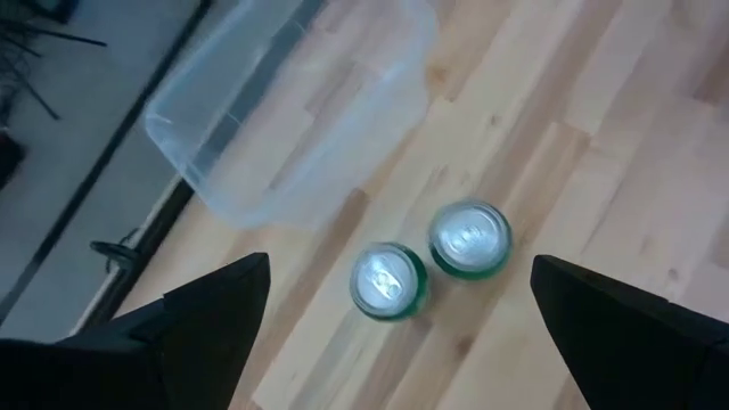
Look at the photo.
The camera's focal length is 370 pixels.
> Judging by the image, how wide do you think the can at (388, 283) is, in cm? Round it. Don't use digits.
six centimetres
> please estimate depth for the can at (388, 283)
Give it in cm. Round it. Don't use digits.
twenty-nine centimetres
